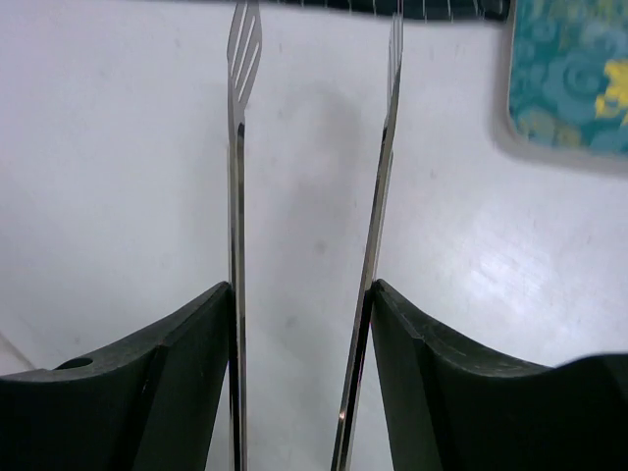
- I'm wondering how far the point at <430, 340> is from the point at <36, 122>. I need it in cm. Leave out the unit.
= 29.4
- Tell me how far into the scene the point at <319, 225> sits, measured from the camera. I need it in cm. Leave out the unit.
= 23.3
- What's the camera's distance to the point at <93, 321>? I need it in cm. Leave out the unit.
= 23.0
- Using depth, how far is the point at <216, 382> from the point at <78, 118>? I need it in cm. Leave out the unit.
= 22.7
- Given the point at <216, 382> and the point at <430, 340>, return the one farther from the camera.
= point at <216, 382>
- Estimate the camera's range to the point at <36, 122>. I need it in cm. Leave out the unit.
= 26.0
